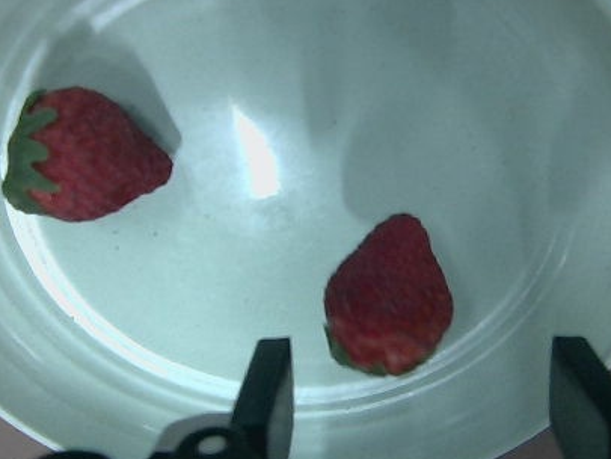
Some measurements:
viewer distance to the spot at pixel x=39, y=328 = 21.2 cm
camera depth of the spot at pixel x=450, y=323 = 19.7 cm
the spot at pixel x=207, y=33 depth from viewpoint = 16.2 cm
